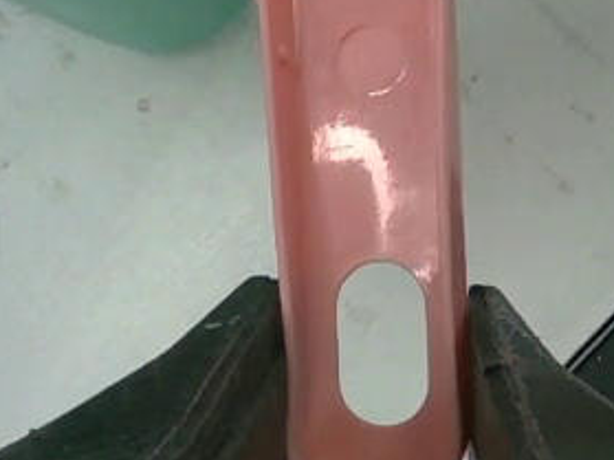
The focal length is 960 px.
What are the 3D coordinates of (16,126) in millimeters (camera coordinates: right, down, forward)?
(-146, -53, 500)

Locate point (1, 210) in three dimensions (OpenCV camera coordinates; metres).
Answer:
(-0.153, -0.011, 0.500)

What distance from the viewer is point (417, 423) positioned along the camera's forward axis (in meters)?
0.088

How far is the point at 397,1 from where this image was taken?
13.0 centimetres

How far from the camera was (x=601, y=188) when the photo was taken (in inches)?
17.83

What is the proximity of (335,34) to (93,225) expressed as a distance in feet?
1.237

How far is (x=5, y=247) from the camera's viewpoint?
19.66 inches

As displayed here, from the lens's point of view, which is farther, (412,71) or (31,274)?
(31,274)

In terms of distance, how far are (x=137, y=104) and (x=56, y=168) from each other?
0.052 meters

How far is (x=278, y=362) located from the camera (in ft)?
0.395

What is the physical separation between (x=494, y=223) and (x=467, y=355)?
342mm

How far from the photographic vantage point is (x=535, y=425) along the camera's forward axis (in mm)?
86

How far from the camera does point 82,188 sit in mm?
494

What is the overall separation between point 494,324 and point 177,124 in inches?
14.96

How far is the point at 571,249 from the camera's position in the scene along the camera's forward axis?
45.4 cm

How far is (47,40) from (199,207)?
117 millimetres

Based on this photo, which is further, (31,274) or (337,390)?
(31,274)

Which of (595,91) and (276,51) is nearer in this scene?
(276,51)

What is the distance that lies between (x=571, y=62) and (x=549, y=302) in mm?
118

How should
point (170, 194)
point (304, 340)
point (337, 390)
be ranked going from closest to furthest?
point (337, 390) < point (304, 340) < point (170, 194)

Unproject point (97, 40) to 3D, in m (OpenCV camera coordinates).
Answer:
(-0.105, -0.097, 0.495)

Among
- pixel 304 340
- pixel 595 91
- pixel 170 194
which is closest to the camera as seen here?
pixel 304 340

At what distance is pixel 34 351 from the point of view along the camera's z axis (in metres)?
0.495
